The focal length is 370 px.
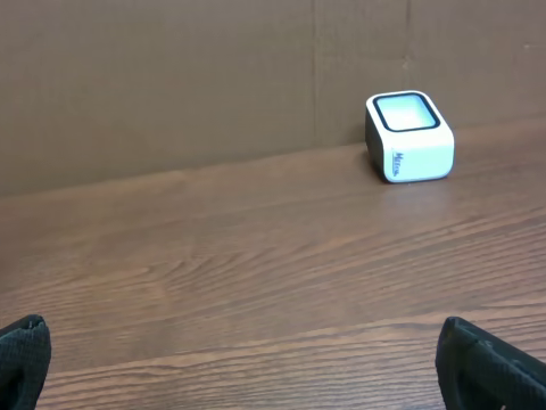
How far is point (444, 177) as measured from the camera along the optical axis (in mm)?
501

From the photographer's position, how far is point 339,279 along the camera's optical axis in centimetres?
34.9

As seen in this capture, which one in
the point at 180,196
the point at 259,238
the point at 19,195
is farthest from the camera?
the point at 19,195

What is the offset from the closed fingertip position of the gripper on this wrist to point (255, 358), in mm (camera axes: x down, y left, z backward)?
(82, 4, -185)

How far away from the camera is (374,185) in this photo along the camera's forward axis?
19.58 inches

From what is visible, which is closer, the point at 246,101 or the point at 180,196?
the point at 180,196

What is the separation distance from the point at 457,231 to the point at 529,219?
7.7 centimetres

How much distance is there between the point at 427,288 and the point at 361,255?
0.068 m

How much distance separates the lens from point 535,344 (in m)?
0.277

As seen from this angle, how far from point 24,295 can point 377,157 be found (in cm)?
45.9

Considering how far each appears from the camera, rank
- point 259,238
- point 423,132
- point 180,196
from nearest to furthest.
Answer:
point 259,238
point 423,132
point 180,196

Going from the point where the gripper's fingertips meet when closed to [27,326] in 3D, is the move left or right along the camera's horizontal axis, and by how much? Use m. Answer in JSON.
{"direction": "left", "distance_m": 0.047}

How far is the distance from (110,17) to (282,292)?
44.3 cm

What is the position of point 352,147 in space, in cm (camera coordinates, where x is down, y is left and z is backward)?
(-9.3, -12.6, -61.2)

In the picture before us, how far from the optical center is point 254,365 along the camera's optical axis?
0.901 feet

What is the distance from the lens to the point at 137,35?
0.512 metres

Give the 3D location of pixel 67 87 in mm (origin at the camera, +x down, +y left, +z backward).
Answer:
(-178, 310, -529)

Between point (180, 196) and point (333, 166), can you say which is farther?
point (333, 166)

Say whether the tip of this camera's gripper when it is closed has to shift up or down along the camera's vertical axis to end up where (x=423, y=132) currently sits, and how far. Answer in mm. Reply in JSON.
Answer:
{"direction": "up", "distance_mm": 124}

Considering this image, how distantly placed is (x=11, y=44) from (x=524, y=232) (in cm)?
67.8

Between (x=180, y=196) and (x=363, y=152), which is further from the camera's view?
(x=363, y=152)

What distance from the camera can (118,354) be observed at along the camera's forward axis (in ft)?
0.944

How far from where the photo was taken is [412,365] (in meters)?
0.268

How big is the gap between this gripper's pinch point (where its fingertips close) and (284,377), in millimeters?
192

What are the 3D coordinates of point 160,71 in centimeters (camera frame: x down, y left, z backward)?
(-20.1, 16.9, -54.1)

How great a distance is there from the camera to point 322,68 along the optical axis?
0.580m

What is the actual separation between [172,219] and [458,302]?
32.3cm
